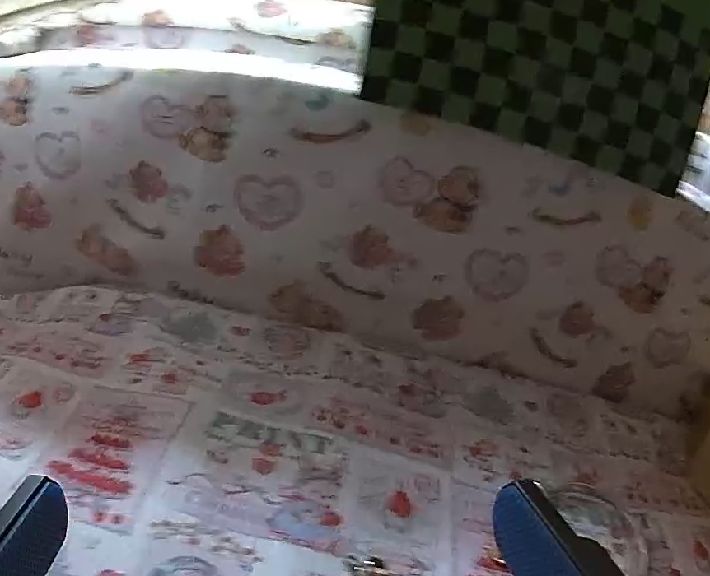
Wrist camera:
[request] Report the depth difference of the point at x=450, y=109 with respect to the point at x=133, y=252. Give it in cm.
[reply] Around -7.0 cm.
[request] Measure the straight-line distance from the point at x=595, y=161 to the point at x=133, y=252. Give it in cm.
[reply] Around 26.4 cm.
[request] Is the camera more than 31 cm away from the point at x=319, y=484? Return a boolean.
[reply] False
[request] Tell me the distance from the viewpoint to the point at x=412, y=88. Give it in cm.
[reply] Around 21.6 cm.
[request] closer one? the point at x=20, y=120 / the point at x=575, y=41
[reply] The point at x=575, y=41.
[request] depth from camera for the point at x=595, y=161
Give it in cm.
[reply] Around 22.3 cm.
